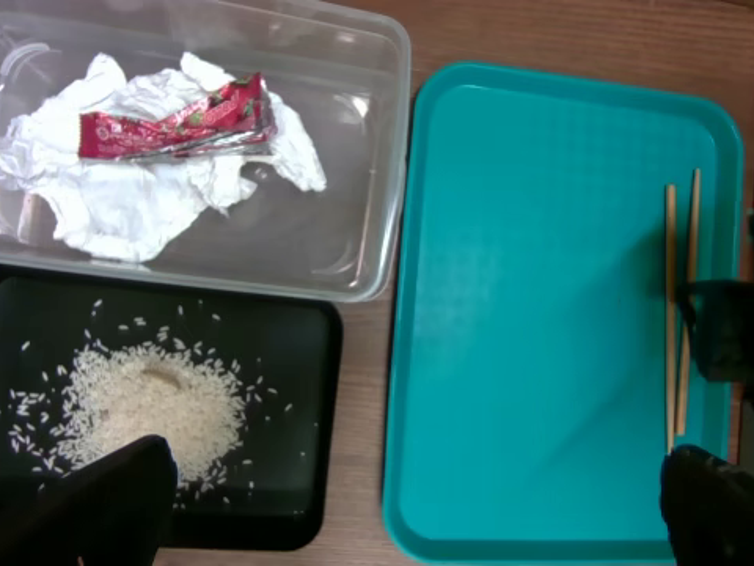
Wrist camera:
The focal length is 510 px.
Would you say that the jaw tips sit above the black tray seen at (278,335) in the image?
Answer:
no
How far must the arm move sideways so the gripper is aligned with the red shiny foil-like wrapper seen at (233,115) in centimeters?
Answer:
13.6 cm to the left
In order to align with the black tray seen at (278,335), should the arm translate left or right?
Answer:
left
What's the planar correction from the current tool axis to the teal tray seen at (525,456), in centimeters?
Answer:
8.8 cm to the right, 25.2 cm down
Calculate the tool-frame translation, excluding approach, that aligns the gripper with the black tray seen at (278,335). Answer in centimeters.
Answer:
11.5 cm to the left, 14.4 cm down
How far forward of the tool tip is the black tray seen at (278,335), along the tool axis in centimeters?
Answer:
27.7 cm
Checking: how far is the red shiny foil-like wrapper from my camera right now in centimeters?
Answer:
36.4 cm
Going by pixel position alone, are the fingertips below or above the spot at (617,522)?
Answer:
above
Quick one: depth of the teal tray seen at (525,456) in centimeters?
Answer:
43.6 cm
